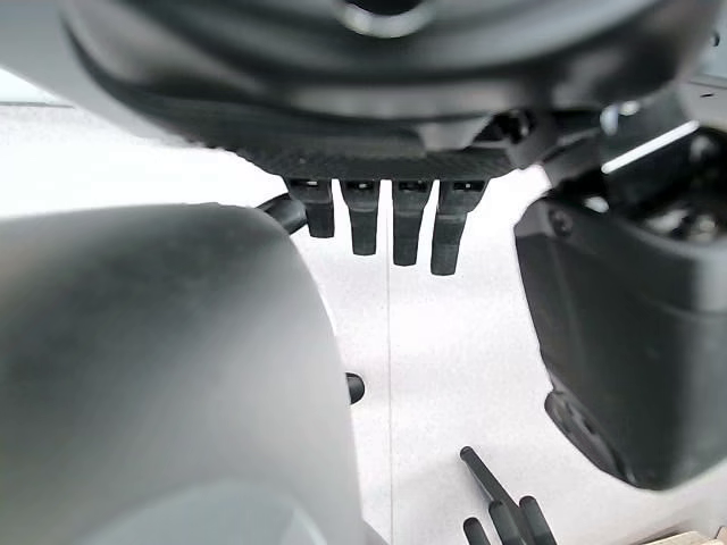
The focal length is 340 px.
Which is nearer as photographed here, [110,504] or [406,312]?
[110,504]

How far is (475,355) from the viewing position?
725mm

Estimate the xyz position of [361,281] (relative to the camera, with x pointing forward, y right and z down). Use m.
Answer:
(0.671, -0.032, -0.006)

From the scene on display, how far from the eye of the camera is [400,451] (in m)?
0.718

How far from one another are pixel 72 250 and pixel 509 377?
2.528 ft

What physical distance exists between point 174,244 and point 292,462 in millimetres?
101

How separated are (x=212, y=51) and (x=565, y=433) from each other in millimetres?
111

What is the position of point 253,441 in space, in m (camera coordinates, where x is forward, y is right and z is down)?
(0.116, -0.042, 0.053)

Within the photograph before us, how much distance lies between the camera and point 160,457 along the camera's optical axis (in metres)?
0.100

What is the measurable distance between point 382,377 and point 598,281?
66.5cm

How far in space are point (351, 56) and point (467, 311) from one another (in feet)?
2.277

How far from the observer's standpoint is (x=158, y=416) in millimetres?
106

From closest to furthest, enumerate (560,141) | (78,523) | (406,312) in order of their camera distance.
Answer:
(560,141), (78,523), (406,312)

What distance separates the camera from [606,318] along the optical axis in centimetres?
6.2

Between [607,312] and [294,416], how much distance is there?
112 millimetres

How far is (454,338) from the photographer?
0.711 meters

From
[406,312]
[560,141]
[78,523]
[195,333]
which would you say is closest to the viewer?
[560,141]

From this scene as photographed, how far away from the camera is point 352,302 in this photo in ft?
2.217

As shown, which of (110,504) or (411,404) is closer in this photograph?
(110,504)

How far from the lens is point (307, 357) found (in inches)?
6.01

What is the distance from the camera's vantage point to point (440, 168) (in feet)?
0.228

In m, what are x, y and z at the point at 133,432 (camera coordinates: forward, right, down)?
(0.101, -0.071, 0.043)
